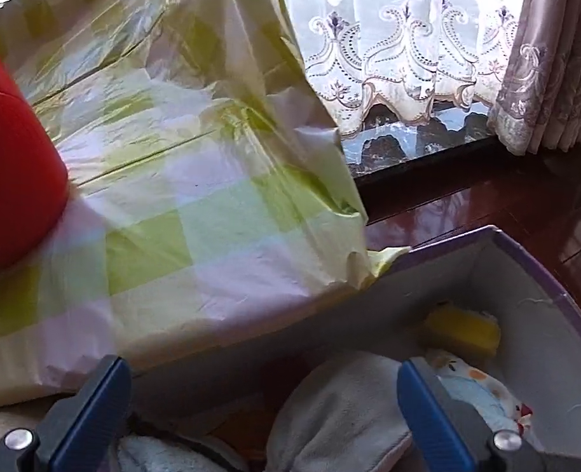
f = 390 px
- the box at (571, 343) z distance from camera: 22 cm
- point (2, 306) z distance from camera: 22 cm
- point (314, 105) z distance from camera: 28 cm
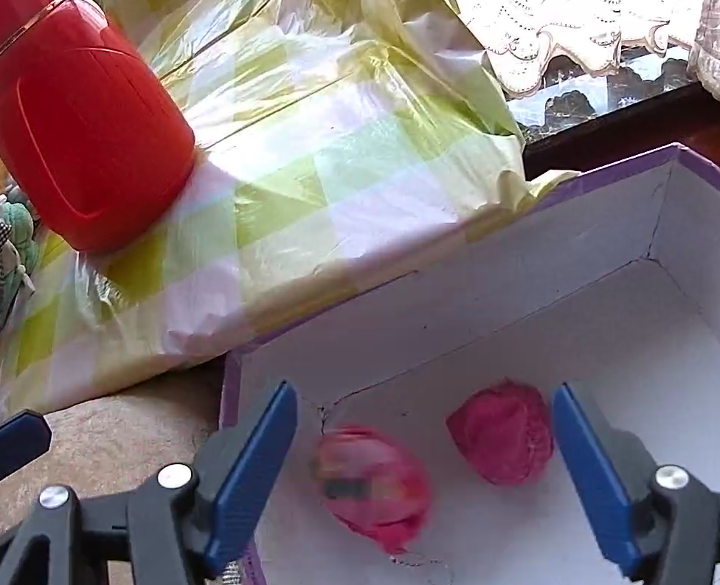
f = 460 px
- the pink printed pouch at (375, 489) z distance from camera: 22 cm
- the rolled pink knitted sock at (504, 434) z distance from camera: 24 cm
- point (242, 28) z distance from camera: 46 cm
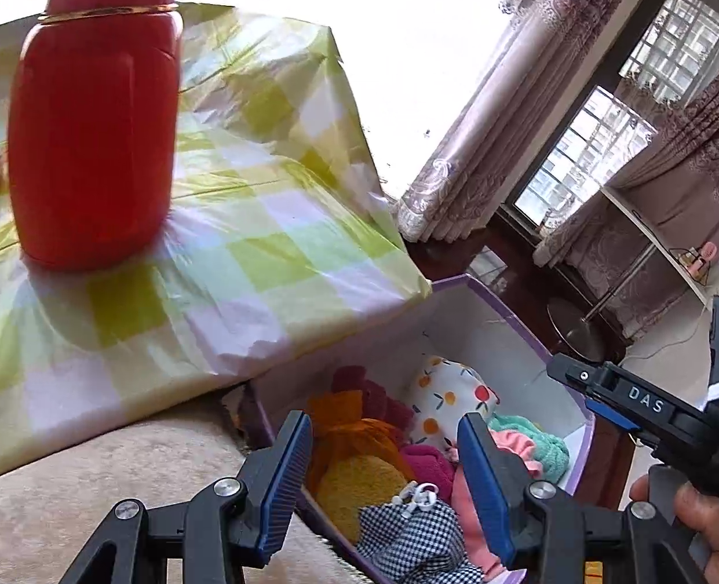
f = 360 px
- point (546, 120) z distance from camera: 115 cm
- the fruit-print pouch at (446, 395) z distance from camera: 36 cm
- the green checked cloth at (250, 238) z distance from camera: 28 cm
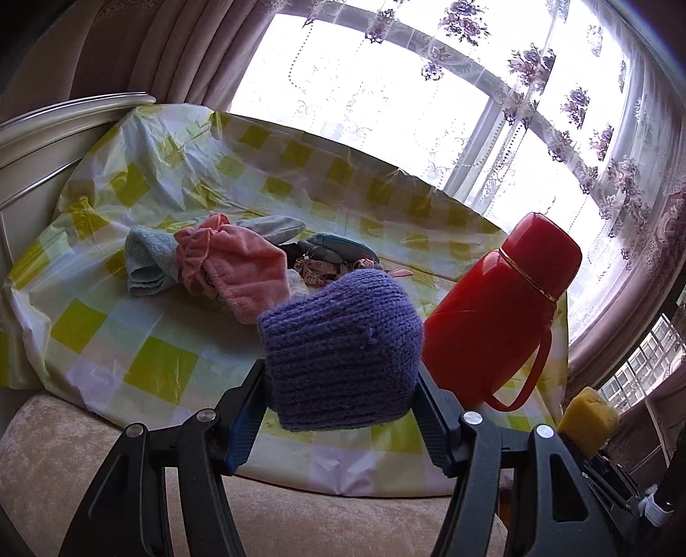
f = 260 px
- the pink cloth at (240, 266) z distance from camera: 24 cm
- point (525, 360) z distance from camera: 23 cm
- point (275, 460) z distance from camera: 17 cm
